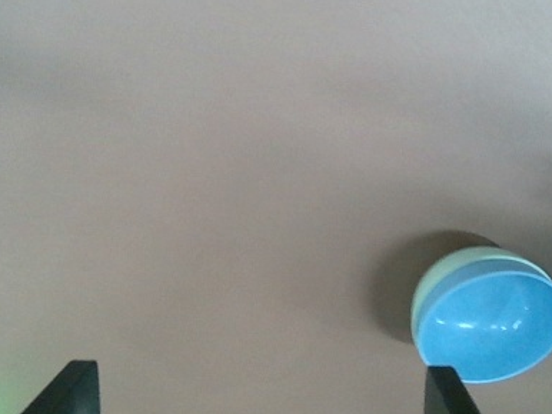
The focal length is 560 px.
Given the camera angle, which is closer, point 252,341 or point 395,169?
point 395,169

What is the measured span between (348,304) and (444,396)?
427 millimetres

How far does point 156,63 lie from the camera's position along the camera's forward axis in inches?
17.86

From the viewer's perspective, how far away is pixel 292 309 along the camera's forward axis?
0.56 metres

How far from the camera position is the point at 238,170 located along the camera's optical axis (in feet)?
1.62

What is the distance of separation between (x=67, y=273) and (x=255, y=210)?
0.625 ft

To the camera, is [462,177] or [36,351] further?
[36,351]

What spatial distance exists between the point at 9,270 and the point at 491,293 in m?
0.46

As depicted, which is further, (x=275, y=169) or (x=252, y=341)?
(x=252, y=341)

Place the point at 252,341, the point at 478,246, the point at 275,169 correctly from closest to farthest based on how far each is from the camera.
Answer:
the point at 275,169
the point at 478,246
the point at 252,341

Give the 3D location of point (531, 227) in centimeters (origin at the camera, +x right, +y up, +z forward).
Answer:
(24.4, -2.0, 51.9)

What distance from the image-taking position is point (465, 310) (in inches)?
20.70

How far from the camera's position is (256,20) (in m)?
0.44

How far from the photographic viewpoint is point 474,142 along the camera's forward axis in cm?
48.3

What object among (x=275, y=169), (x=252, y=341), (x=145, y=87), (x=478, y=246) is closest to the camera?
(x=145, y=87)

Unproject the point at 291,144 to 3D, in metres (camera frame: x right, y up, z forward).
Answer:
(0.014, 0.055, 0.484)

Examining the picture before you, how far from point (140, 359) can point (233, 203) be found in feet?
0.67

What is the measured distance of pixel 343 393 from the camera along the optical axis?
1.976 feet

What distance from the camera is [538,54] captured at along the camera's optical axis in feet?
1.48

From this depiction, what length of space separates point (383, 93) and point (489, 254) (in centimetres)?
16.9

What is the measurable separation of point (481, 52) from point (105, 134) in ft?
1.07

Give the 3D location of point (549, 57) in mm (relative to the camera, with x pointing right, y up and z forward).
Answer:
(231, 126, 452)

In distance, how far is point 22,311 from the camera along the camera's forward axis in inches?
21.85
